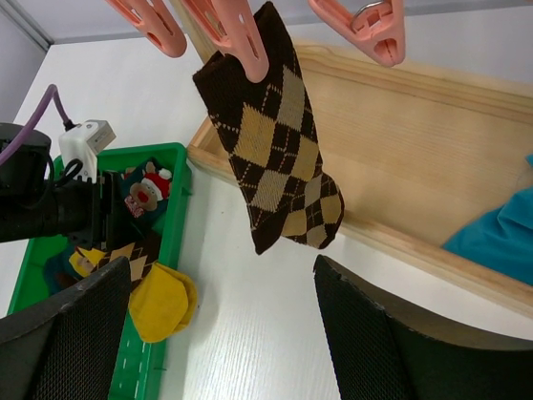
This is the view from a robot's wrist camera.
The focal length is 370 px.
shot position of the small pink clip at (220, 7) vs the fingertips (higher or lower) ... higher
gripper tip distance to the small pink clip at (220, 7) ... 11 centimeters
